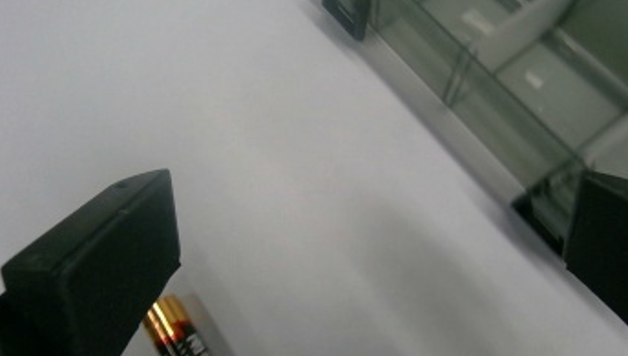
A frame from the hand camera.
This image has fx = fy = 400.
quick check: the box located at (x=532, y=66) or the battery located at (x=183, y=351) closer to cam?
That's the battery.

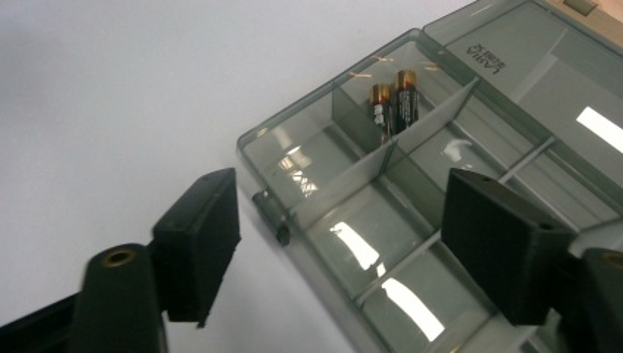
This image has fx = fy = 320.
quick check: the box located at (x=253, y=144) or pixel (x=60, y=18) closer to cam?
That's the box located at (x=253, y=144).

